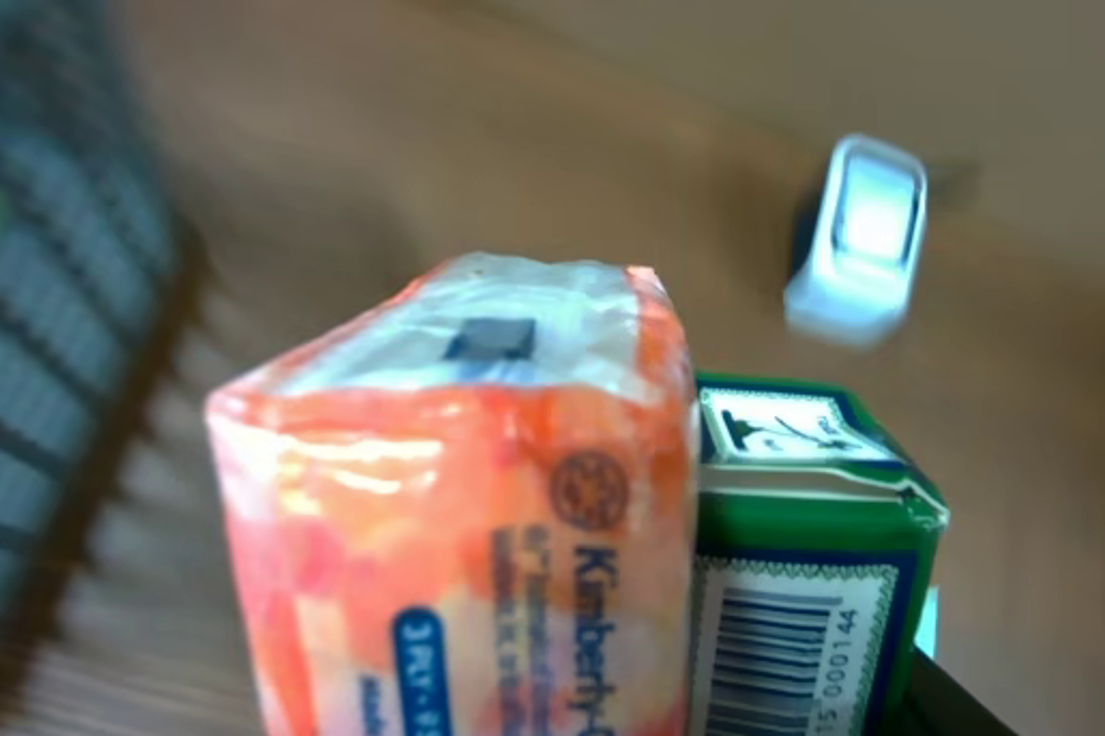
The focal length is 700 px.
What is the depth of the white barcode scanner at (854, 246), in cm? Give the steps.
Physical span ≈ 16.6 cm
Edges: (833, 340), (879, 142)
Span in the image = sqrt((879 - 833)^2 + (340 - 142)^2) = 203 px
Depth = focal length * physical span / span in the image = 700 * 16.6 / 203 = 57.2 cm
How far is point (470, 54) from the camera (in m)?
0.565
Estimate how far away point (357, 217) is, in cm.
48.9
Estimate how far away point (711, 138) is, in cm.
62.0
